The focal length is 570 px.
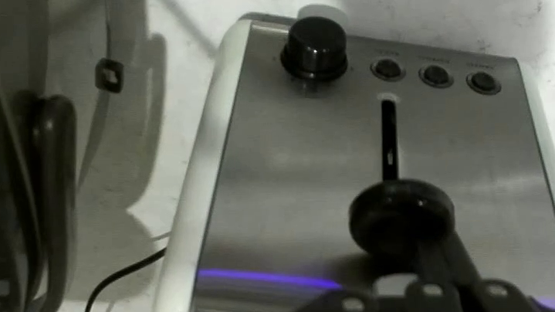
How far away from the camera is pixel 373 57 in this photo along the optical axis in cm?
26.3

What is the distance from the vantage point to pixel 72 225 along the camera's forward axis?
232 millimetres

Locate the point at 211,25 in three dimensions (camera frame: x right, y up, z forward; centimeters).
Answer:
(-3.4, 6.9, 31.1)

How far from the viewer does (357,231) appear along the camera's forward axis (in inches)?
6.75

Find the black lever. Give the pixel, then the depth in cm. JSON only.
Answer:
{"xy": [398, 215], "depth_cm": 16.2}

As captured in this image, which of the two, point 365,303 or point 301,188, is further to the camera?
point 301,188

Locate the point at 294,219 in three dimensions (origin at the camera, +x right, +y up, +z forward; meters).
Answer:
(0.006, -0.023, 0.202)

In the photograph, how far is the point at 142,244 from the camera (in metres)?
0.475

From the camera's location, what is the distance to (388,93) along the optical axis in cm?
24.8

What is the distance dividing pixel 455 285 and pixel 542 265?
0.082 m

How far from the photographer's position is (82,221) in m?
0.456

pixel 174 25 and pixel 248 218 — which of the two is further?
pixel 174 25

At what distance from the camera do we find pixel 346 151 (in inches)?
8.83

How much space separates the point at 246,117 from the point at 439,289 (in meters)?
0.128

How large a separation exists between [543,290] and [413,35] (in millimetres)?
160

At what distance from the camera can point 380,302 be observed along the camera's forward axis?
0.127m

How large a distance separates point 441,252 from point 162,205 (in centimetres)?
31.7

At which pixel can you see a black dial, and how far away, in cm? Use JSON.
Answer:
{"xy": [315, 49], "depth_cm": 24.0}

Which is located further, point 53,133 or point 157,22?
point 157,22
